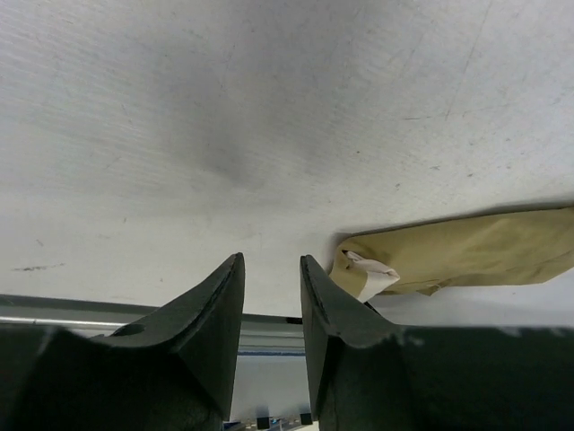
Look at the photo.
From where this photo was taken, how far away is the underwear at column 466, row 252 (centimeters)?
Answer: 22.9 cm
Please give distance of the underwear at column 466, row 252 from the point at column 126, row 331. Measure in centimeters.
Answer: 21.9 cm
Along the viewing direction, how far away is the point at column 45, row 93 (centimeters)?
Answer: 11.7 cm
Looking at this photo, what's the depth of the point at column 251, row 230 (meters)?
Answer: 0.199 m
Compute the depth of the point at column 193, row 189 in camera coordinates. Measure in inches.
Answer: 6.5 in
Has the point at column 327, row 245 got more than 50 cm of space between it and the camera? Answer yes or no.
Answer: No
